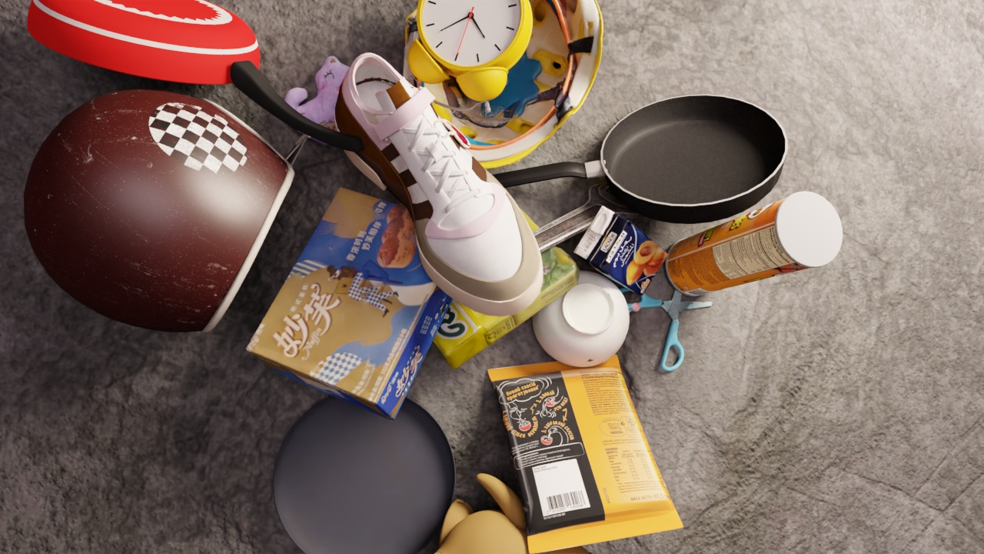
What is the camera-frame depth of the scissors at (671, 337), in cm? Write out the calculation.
Edge pixels: (627, 304), (712, 304)
Real span across the view ≈ 10.4 cm
Span in pixels = 712 - 627 = 85 px
Focal length ≈ 710 px
Depth = focal length × real span / span in pixels = 710 × 10.4 / 85 = 86.9 cm
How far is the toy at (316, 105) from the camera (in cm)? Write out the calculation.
Edge pixels: (345, 64), (305, 117)
Real span across the view ≈ 7.6 cm
Span in pixels = √((345 - 305)² + (117 - 64)²) = 66 px
Depth = focal length × real span / span in pixels = 710 × 7.6 / 66 = 81.8 cm
